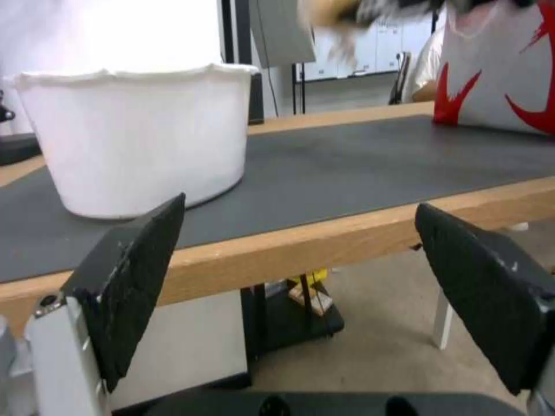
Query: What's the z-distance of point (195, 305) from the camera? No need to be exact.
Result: 96 centimeters.
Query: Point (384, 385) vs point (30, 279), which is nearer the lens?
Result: Point (30, 279).
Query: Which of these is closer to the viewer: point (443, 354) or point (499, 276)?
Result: Point (499, 276).
